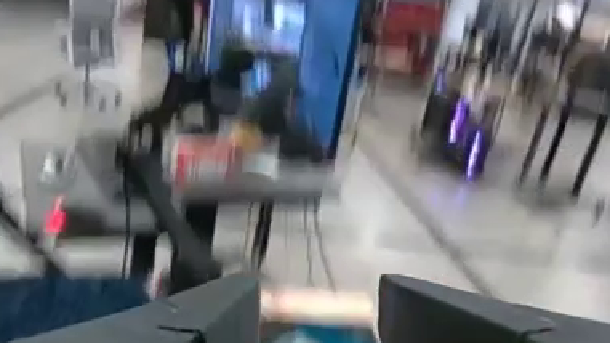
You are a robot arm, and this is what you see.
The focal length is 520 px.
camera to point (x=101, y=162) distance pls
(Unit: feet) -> ~4.7 feet
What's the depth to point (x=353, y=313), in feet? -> ~3.7 feet
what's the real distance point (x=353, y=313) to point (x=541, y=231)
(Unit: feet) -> ~12.8 feet
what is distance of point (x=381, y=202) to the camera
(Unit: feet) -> ~14.6 feet
